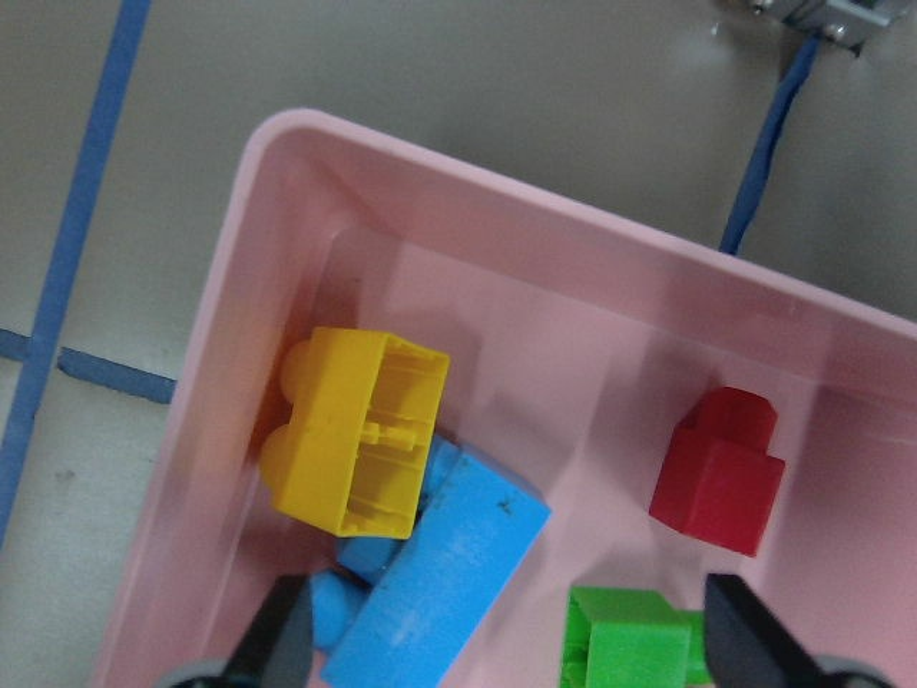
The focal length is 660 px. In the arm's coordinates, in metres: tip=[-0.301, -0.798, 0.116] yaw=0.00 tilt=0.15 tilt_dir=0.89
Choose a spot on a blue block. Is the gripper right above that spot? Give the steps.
Blue block: pixel (476, 531)
Where the gripper would land: (480, 510)
Offset right in the image ≈ -0.001 m
Offset up in the image ≈ -0.008 m
Image right, in the arm's axes = (cos(yaw), sin(yaw)) = (cos(0.00), sin(0.00)) = (1.000, 0.000)
Image up, in the arm's axes = (-sin(yaw), cos(yaw)) = (0.000, 1.000)
Move = offset right × image right + offset up × image up = -0.001 × (1.000, 0.000) + (-0.008) × (0.000, 1.000) = (-0.001, -0.008) m
Goal = tip + move = (-0.301, -0.798) + (-0.001, -0.008) = (-0.302, -0.806) m
Distance to move = √((-0.001)² + (-0.008)²) = 0.008 m
Lined up (within 0.02 m)? 0.008 < 0.02, so yes
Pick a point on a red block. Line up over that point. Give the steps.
Red block: pixel (718, 483)
Where the gripper would land: (480, 510)
Offset right in the image ≈ 0.089 m
Offset up in the image ≈ 0.005 m
Image right, in the arm's axes = (cos(yaw), sin(yaw)) = (cos(0.00), sin(0.00)) = (1.000, 0.000)
Image up, in the arm's axes = (-sin(yaw), cos(yaw)) = (0.000, 1.000)
Move = offset right × image right + offset up × image up = 0.089 × (1.000, 0.000) + 0.005 × (0.000, 1.000) = (0.089, 0.005) m
Goal = tip + move = (-0.301, -0.798) + (0.089, 0.005) = (-0.212, -0.793) m
Distance to move = √(0.089² + 0.005²) = 0.089 m
Already lined up (within 0.02 m)? 0.089 ≥ 0.02, so no
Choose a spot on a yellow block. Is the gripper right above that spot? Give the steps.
Yellow block: pixel (341, 469)
Where the gripper would land: (480, 510)
Offset right in the image ≈ -0.045 m
Offset up in the image ≈ 0.020 m
Image right, in the arm's axes = (cos(yaw), sin(yaw)) = (cos(0.00), sin(0.00)) = (1.000, 0.000)
Image up, in the arm's axes = (-sin(yaw), cos(yaw)) = (0.000, 1.000)
Move = offset right × image right + offset up × image up = -0.045 × (1.000, 0.000) + 0.020 × (0.000, 1.000) = (-0.045, 0.020) m
Goal = tip + move = (-0.301, -0.798) + (-0.045, 0.020) = (-0.346, -0.778) m
Distance to move = √((-0.045)² + 0.020²) = 0.049 m
Lined up (within 0.02 m)? 0.049 ≥ 0.02, so no
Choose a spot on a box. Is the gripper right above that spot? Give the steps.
Box: pixel (583, 323)
Where the gripper would land: (480, 510)
Offset right in the image ≈ 0.047 m
Offset up in the image ≈ 0.066 m
Image right, in the arm's axes = (cos(yaw), sin(yaw)) = (cos(0.00), sin(0.00)) = (1.000, 0.000)
Image up, in the arm's axes = (-sin(yaw), cos(yaw)) = (0.000, 1.000)
Move = offset right × image right + offset up × image up = 0.047 × (1.000, 0.000) + 0.066 × (0.000, 1.000) = (0.047, 0.066) m
Goal = tip + move = (-0.301, -0.798) + (0.047, 0.066) = (-0.254, -0.732) m
Distance to move = √(0.047² + 0.066²) = 0.081 m
Lined up (within 0.02 m)? 0.081 ≥ 0.02, so no
